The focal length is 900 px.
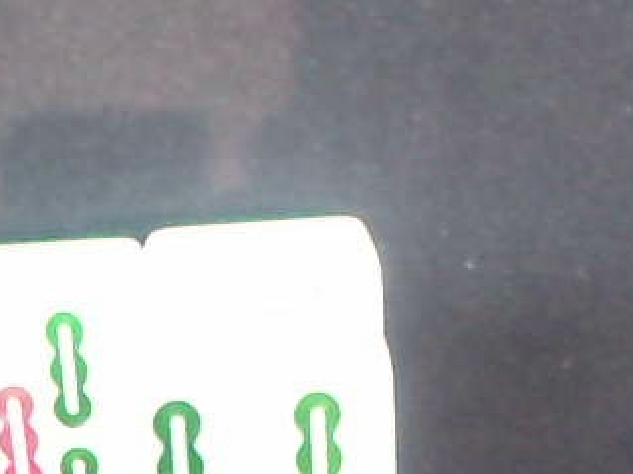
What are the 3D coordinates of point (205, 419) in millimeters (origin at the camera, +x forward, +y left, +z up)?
(99, 12, -20)

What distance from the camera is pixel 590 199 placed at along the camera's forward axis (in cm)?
14.2

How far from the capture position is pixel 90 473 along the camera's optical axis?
0.411 ft

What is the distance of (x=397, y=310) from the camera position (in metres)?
0.145

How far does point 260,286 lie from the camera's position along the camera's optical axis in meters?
0.116

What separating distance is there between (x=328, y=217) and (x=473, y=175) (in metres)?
0.023

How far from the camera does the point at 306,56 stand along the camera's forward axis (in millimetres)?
132

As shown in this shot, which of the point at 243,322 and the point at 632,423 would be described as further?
the point at 632,423

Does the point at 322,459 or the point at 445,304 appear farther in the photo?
the point at 445,304

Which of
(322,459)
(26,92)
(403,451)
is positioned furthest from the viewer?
(403,451)

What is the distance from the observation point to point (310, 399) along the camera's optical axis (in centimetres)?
9.9

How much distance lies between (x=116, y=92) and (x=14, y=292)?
0.033 meters

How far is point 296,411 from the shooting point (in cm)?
9.9

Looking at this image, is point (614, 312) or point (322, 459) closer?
point (322, 459)

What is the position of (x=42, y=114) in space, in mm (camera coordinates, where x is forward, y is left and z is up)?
(131, 41, 18)

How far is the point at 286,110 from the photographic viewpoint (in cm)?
13.4

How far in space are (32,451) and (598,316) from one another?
89 mm

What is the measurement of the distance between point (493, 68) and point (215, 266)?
5.1 cm

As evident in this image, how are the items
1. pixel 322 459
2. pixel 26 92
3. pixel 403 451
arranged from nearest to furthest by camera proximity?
pixel 322 459
pixel 26 92
pixel 403 451

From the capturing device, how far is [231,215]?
13.8 cm

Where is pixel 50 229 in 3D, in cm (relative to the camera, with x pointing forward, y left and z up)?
(13.6, 4.1, 0.1)

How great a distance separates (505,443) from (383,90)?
63 millimetres
